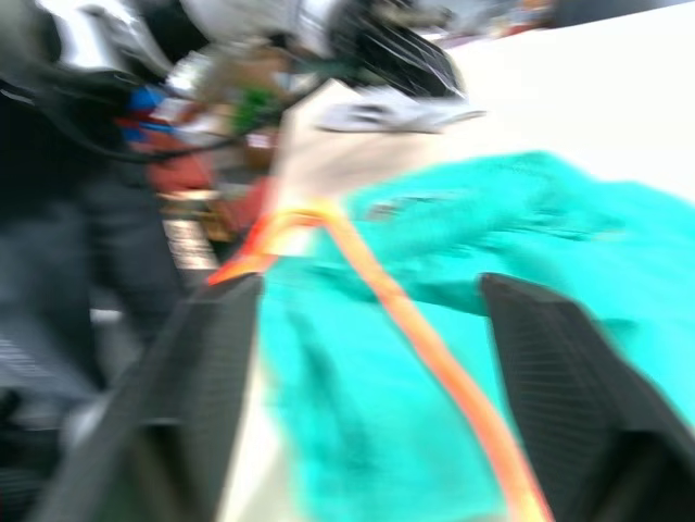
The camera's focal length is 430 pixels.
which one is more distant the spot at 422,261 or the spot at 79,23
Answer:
The spot at 79,23.
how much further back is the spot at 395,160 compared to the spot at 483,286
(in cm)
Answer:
31.5 cm.
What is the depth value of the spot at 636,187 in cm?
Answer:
26.2 cm.
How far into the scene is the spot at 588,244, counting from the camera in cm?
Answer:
22.2 cm.
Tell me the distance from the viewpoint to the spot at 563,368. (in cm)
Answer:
6.5 cm.
